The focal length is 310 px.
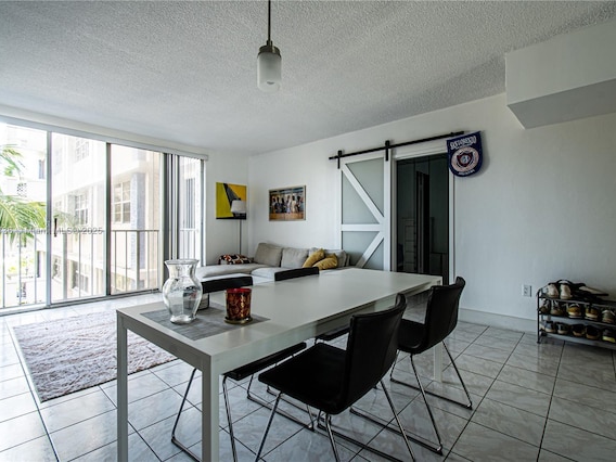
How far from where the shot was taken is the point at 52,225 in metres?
4.19

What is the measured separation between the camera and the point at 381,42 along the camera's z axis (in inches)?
94.4

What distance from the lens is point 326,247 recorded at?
5092 mm

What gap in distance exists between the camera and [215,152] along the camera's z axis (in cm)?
578

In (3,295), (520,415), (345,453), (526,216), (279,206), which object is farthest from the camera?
(279,206)

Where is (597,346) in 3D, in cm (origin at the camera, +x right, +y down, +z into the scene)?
(260, 104, 279)

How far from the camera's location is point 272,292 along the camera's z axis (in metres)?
1.79

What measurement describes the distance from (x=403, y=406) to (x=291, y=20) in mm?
2645

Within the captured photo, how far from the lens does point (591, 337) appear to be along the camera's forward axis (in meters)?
2.71

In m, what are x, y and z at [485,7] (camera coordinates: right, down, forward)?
(1.15, -1.45, 2.02)

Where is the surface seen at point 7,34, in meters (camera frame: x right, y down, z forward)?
(-2.19, -1.44, 2.29)

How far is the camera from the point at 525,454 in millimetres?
1516

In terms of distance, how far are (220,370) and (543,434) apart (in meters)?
1.82

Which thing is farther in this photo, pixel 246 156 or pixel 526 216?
pixel 246 156

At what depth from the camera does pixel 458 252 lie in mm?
3743

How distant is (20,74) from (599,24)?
15.7 ft

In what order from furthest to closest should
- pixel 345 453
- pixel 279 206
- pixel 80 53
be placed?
pixel 279 206
pixel 80 53
pixel 345 453

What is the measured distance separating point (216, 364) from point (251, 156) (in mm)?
5767

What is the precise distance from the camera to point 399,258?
4651 millimetres

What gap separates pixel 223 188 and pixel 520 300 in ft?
16.0

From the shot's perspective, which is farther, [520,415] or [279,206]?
[279,206]

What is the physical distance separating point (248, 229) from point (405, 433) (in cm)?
520

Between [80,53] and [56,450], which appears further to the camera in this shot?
[80,53]
